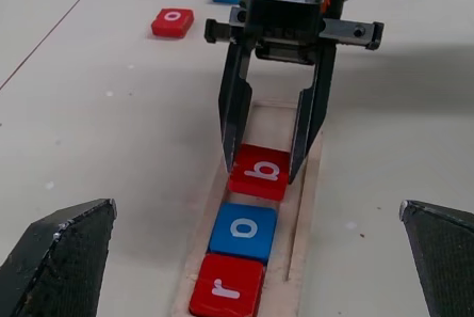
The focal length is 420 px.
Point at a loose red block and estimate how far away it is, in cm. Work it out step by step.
Pixel: (173, 21)
Opposite edges: (151, 24), (192, 24)
Span in pixels = 192 - 151 = 41 px
Actual span ~ 3.4 cm
Distance = focal length * actual span / span in pixels = 420 * 3.4 / 41 = 34.8 cm
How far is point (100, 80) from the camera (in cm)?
32.2
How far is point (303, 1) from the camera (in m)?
0.164
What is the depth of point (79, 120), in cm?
29.4
